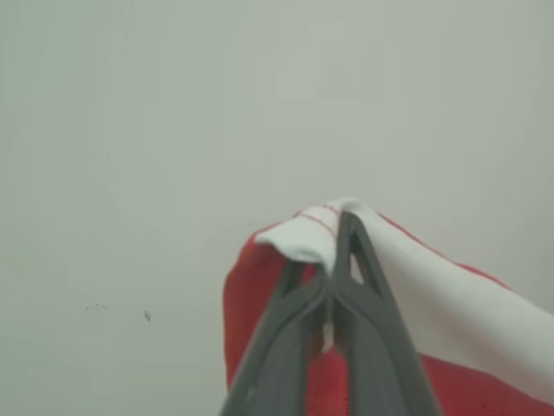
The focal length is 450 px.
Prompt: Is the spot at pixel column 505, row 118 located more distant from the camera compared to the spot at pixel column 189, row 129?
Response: Yes

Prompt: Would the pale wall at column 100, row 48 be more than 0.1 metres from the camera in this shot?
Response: Yes

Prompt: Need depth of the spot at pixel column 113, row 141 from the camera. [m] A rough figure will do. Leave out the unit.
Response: 0.33

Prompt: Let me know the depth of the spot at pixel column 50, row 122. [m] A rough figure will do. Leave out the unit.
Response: 0.31

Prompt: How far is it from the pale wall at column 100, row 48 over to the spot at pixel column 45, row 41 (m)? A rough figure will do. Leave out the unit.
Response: 0.03

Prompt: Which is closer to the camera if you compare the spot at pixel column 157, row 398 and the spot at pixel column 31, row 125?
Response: spot at pixel column 31, row 125

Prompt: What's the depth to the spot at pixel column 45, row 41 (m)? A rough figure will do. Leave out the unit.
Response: 0.30

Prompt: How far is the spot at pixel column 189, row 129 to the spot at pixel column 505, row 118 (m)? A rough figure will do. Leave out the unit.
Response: 0.39

